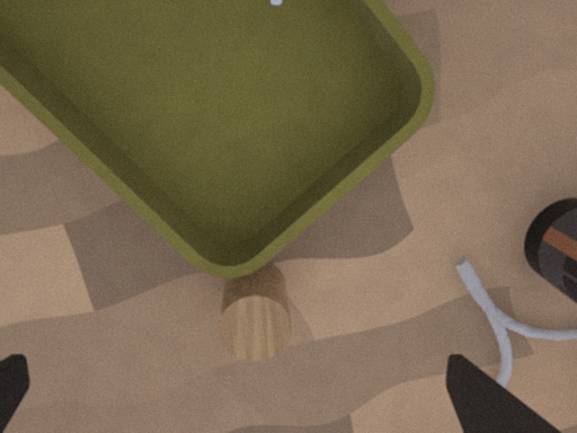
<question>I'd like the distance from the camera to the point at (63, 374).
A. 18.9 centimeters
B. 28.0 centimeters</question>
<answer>B. 28.0 centimeters</answer>
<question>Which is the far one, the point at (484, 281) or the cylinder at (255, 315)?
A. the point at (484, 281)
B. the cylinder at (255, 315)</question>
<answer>A. the point at (484, 281)</answer>
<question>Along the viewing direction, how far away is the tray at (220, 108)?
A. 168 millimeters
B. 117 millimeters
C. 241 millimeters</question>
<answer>C. 241 millimeters</answer>
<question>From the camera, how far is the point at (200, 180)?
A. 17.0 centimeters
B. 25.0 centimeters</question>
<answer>B. 25.0 centimeters</answer>
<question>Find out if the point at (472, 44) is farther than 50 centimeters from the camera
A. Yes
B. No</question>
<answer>B. No</answer>
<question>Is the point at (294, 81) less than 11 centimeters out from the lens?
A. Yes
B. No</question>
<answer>B. No</answer>
